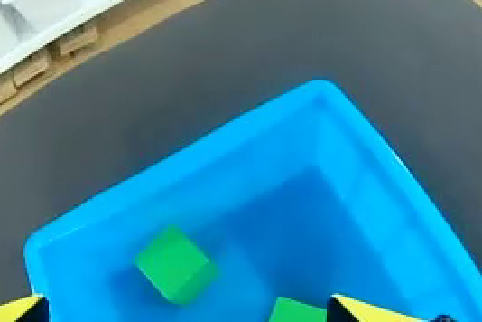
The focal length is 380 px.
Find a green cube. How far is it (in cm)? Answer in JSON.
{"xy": [172, 263], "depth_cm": 18.9}
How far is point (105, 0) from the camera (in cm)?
130.3
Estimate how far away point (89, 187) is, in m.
0.27
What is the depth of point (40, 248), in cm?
16.6
